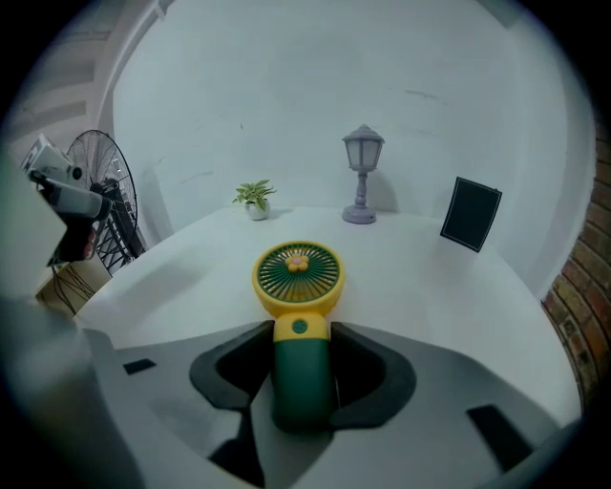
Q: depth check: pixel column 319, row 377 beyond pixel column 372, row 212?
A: No
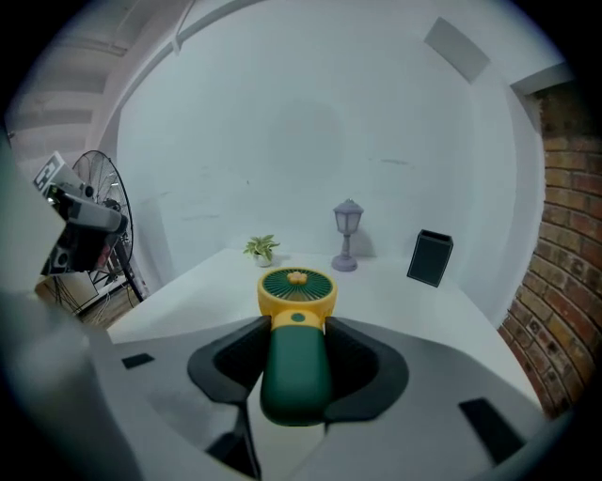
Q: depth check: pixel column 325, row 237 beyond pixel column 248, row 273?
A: Yes
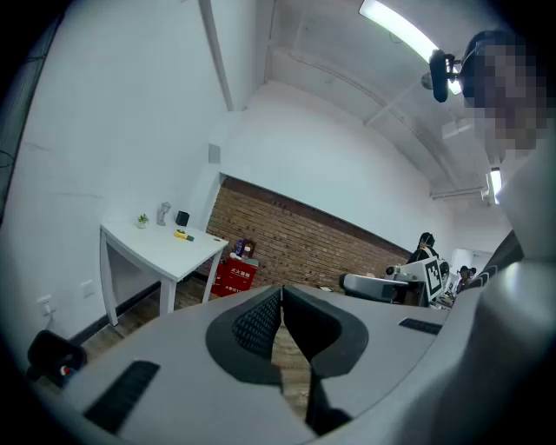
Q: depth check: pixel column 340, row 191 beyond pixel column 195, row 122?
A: Yes
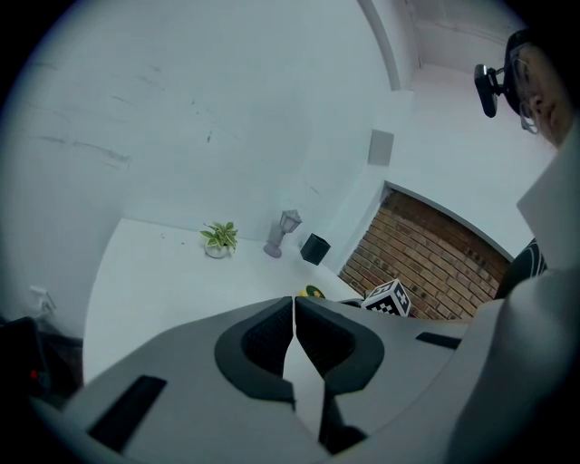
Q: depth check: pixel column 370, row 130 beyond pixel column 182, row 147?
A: Yes
